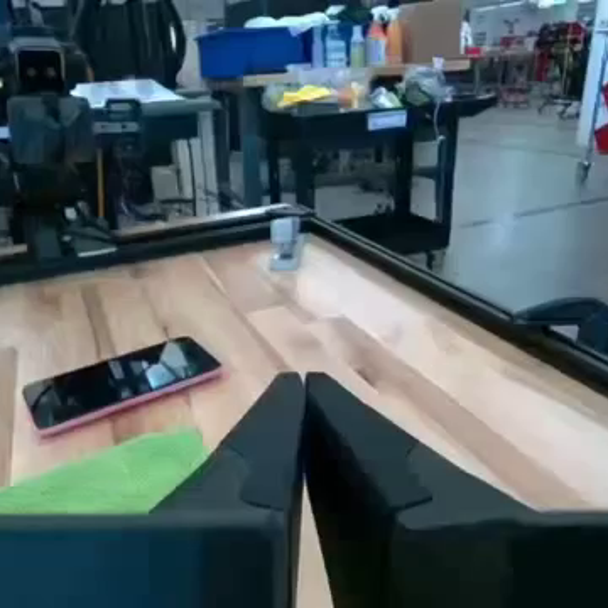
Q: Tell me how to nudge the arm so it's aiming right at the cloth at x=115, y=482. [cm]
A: Left: 9.0 centimetres; down: 15.0 centimetres.
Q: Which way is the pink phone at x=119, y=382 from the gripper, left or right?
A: Left.
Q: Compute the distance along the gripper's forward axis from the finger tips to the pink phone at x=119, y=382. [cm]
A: 30.1 centimetres.
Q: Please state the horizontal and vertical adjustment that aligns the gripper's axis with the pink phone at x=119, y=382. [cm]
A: Left: 11.9 centimetres; down: 15.7 centimetres.
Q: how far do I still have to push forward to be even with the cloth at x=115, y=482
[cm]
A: 16.7 centimetres.
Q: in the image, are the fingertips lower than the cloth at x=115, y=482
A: No.
